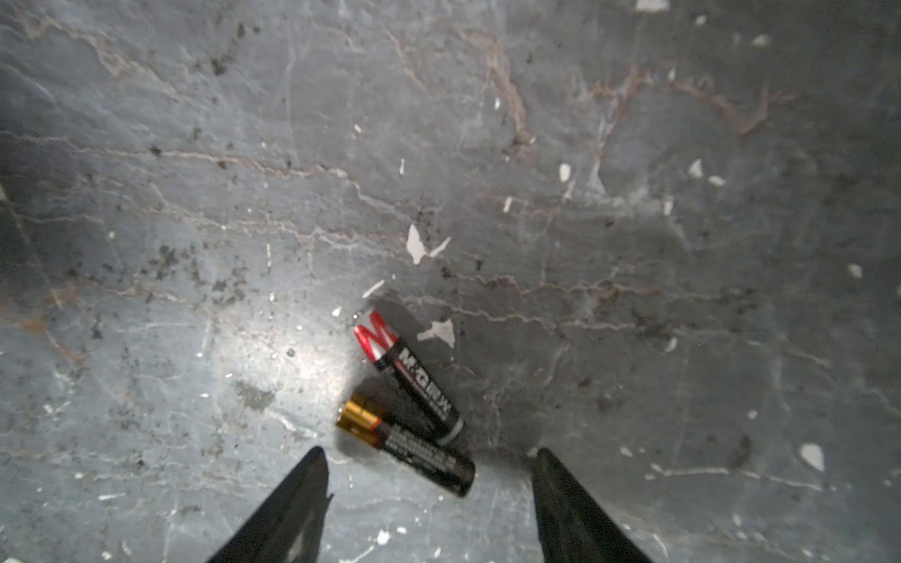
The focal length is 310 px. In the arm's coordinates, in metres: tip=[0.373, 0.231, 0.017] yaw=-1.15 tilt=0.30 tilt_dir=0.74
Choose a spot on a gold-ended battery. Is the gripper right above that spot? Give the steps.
Gold-ended battery: pixel (404, 446)
Where the gripper would land: (428, 462)
Error right in the image: about -0.007 m
Error up in the image: about 0.006 m
Image right, in the arm's axes = (cos(yaw), sin(yaw)) = (cos(-1.15), sin(-1.15)) = (0.408, -0.913)
Image up, in the arm's axes = (-sin(yaw), cos(yaw)) = (0.913, 0.408)
Move = error right * image right + error up * image up = -0.007 * (0.408, -0.913) + 0.006 * (0.913, 0.408) = (0.003, 0.009) m
Target = tip + move = (0.373, 0.231) + (0.003, 0.009) = (0.376, 0.240) m
Length of the move = sqrt(0.003^2 + 0.009^2) = 0.009 m
Lined up (within 0.02 m)? 0.009 < 0.02, so yes
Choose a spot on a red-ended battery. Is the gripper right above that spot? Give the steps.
Red-ended battery: pixel (407, 377)
Where the gripper would land: (428, 462)
Error right in the image: about -0.006 m
Error up in the image: about 0.027 m
Image right, in the arm's axes = (cos(yaw), sin(yaw)) = (cos(-1.15), sin(-1.15)) = (0.408, -0.913)
Image up, in the arm's axes = (-sin(yaw), cos(yaw)) = (0.913, 0.408)
Move = error right * image right + error up * image up = -0.006 * (0.408, -0.913) + 0.027 * (0.913, 0.408) = (0.022, 0.016) m
Target = tip + move = (0.373, 0.231) + (0.022, 0.016) = (0.395, 0.247) m
Length of the move = sqrt(0.022^2 + 0.016^2) = 0.027 m
Lined up (within 0.02 m)? 0.027 >= 0.02, so no
